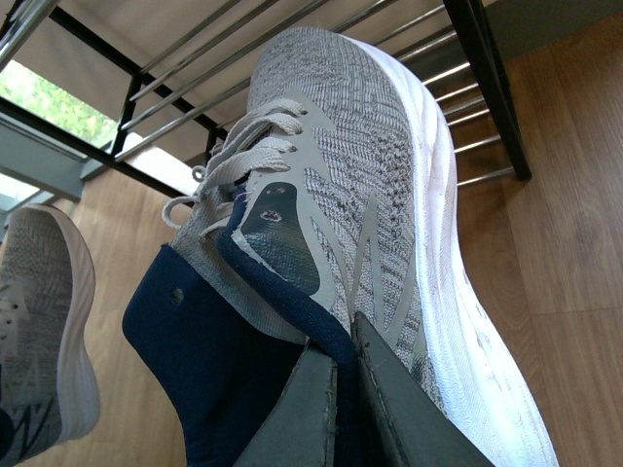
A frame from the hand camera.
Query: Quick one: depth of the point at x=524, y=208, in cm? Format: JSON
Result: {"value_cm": 56.5}
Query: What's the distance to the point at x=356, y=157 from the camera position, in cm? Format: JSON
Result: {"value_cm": 13.4}
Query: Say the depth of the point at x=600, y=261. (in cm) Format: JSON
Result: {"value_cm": 49.4}
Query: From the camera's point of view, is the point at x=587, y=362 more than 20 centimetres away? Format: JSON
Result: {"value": true}
